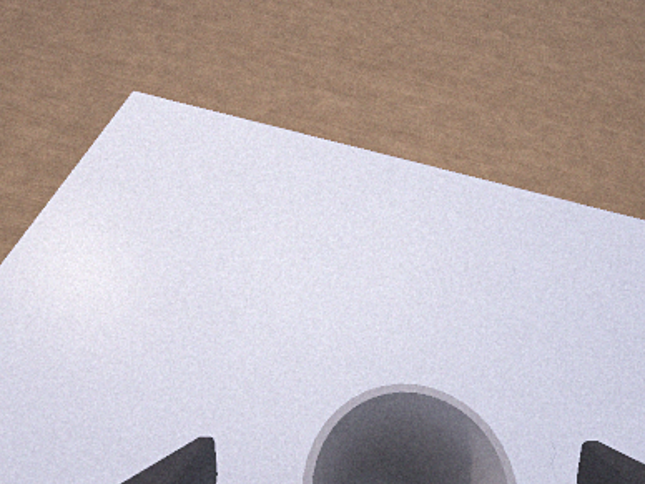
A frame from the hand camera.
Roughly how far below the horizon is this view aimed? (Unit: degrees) 54 degrees
